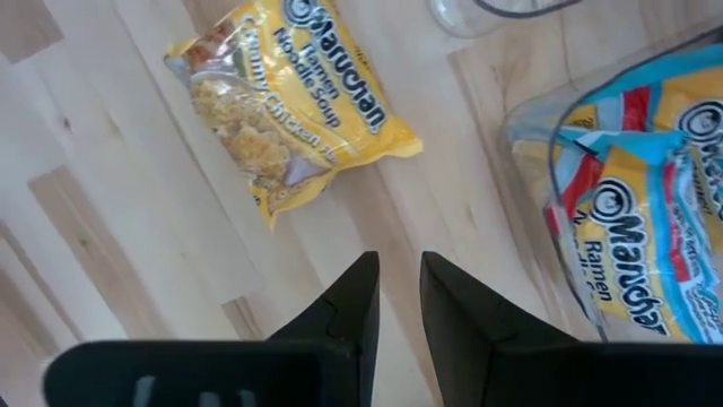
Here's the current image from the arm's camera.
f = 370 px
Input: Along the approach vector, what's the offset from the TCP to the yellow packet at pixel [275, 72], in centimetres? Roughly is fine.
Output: 15
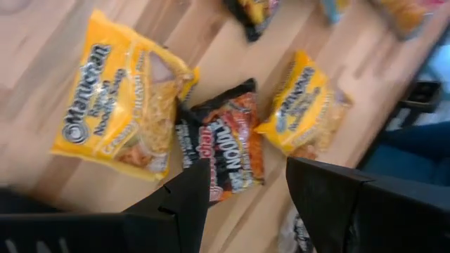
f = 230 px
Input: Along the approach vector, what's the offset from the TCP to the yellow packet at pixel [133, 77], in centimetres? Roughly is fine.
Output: 12
